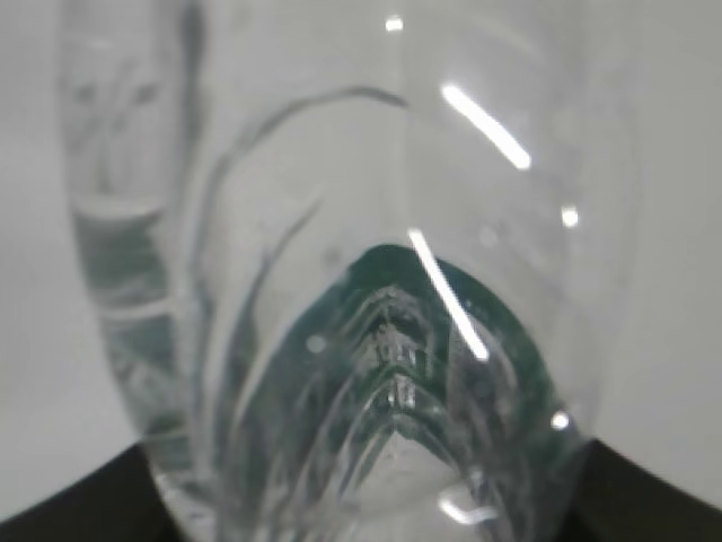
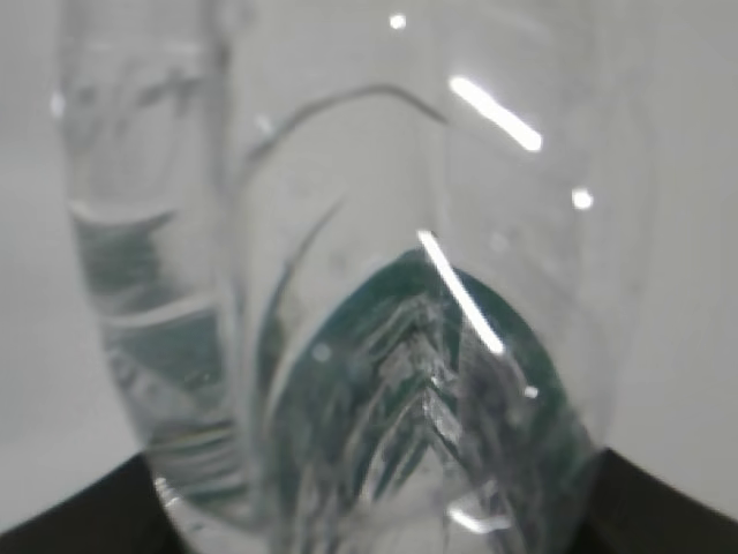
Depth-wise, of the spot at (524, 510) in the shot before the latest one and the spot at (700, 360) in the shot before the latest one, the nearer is the spot at (524, 510) in the shot before the latest one.
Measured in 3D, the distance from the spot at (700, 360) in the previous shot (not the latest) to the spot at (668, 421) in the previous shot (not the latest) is 1.8 in.
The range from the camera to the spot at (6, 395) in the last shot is 11.5 in.
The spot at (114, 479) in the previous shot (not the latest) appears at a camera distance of 2.8 in.
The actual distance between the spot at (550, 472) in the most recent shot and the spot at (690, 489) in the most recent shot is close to 15.0 in.
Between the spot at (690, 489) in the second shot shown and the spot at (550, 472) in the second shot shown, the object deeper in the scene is the spot at (690, 489) in the second shot shown.
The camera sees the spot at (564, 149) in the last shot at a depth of 14.3 in.
